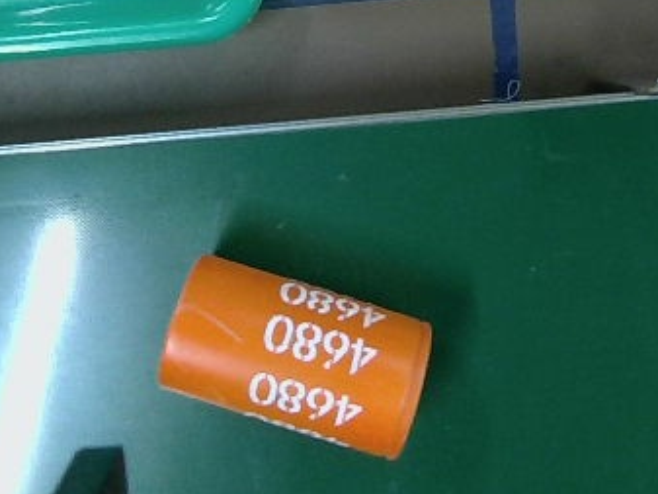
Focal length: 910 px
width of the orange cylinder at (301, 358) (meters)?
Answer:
0.046 m
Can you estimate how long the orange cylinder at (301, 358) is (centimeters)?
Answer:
8.2 cm
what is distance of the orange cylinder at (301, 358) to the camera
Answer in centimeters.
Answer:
28.6 cm
